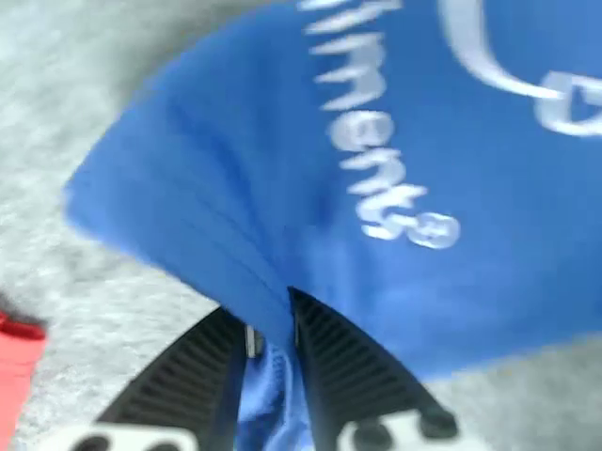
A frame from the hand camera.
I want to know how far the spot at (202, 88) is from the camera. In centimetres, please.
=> 11.6 cm
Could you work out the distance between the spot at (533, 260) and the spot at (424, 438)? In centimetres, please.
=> 10.3 cm
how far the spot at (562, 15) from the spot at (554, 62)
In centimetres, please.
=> 1.2 cm
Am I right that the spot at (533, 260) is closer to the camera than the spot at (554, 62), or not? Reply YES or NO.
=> NO
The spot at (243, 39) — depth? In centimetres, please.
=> 11.4 cm
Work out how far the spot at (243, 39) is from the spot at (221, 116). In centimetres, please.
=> 2.1 cm
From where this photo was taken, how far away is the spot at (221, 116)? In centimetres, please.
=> 12.0 cm
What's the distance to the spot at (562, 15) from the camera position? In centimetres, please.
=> 11.5 cm
